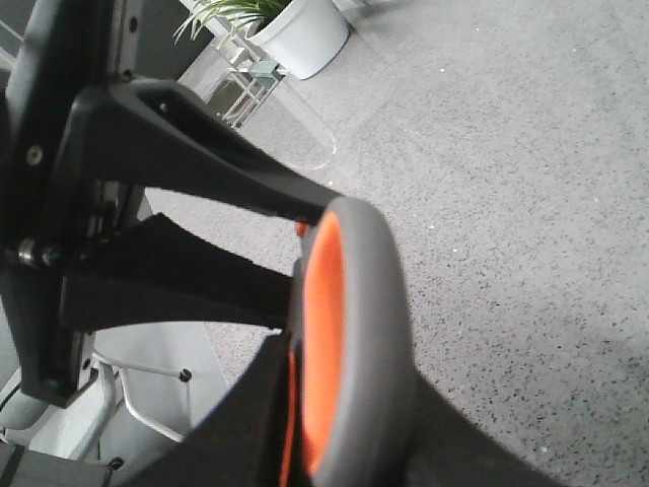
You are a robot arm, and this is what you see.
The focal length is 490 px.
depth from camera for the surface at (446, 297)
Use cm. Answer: roughly 40.7 cm
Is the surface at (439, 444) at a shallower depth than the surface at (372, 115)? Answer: yes
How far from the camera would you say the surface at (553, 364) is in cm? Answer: roughly 31.6 cm
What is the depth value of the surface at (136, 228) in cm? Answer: roughly 17.6 cm
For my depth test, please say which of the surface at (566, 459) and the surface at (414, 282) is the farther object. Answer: the surface at (414, 282)
